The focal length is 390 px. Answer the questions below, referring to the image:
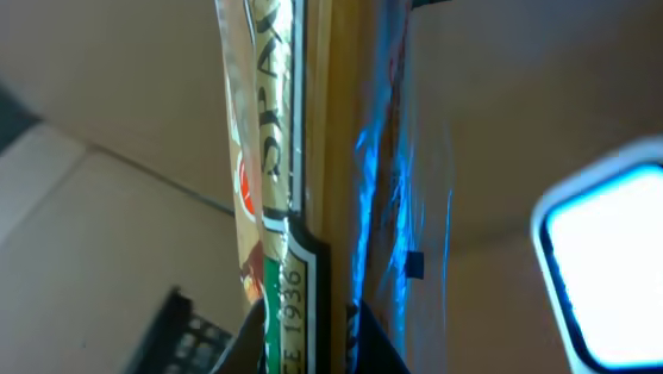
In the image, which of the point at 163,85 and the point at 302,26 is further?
the point at 163,85

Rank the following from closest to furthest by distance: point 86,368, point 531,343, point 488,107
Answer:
point 488,107
point 531,343
point 86,368

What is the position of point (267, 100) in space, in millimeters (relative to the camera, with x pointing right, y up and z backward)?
(-10, 14, -62)

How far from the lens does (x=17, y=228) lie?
0.795m

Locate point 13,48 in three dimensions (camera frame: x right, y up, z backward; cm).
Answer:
(-43.7, 19.1, -50.0)

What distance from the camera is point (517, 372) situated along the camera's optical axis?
0.293 m

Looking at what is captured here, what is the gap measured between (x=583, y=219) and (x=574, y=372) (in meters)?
0.070

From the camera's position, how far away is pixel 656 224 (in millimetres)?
161

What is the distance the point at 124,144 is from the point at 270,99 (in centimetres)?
67.9

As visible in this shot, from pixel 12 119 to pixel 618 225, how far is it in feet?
3.673

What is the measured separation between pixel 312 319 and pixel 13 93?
80.8 centimetres

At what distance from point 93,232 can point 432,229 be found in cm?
76.6

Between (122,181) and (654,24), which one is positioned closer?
(654,24)

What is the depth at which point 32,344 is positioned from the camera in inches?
29.21

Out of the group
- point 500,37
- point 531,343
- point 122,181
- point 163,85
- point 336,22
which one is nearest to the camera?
point 336,22

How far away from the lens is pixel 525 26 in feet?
0.667

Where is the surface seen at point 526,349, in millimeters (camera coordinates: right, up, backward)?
(144, -120, -294)

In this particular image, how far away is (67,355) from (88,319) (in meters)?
0.074

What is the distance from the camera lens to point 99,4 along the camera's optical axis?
14.52 inches

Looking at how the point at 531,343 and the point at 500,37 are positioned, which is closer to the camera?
the point at 500,37

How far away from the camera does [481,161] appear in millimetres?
308

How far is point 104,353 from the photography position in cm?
77.3

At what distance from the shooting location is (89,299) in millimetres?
795
